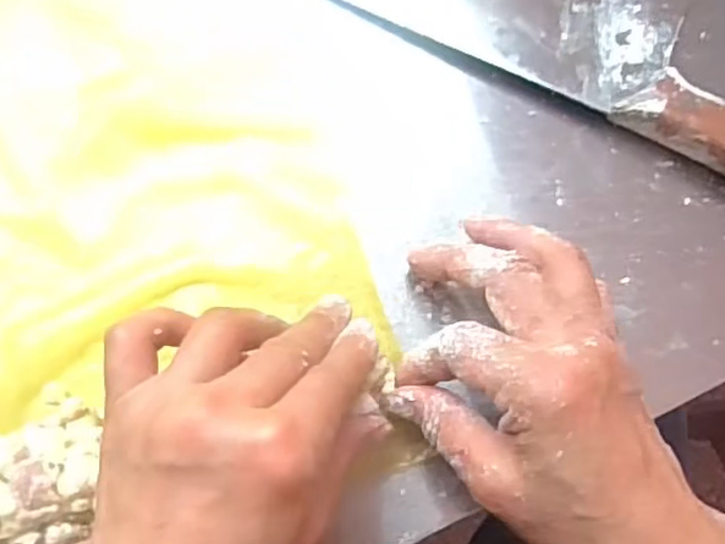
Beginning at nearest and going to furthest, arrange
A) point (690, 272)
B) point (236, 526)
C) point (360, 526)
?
point (236, 526), point (360, 526), point (690, 272)

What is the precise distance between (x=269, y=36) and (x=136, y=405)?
0.598 feet

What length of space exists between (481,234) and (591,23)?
0.402ft

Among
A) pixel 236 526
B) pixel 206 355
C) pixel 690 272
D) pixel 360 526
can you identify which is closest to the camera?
pixel 236 526

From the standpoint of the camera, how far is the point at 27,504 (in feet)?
0.91

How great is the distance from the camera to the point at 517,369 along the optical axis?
25.0cm

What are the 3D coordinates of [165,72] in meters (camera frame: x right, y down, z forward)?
(-0.084, -0.083, 0.346)

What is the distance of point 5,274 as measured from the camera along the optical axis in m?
0.32

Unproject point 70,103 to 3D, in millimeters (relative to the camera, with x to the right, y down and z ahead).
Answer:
(-121, -68, 338)

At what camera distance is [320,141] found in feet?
1.19

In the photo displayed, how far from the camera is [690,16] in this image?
1.222 feet

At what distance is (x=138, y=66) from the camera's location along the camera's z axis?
0.34 m

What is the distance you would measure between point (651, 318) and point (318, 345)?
0.16m

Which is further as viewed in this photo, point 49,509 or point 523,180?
point 523,180

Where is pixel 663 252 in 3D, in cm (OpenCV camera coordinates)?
(13.9, -0.8, 34.6)

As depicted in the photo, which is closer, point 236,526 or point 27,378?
point 236,526

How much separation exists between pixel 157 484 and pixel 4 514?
0.276 feet

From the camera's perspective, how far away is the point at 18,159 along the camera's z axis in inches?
12.95

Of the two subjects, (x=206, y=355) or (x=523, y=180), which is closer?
(x=206, y=355)

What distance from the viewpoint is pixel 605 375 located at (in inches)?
9.88

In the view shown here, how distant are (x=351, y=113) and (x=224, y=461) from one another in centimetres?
19.1

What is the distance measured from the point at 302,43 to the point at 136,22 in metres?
0.07

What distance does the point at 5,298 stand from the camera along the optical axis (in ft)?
1.04
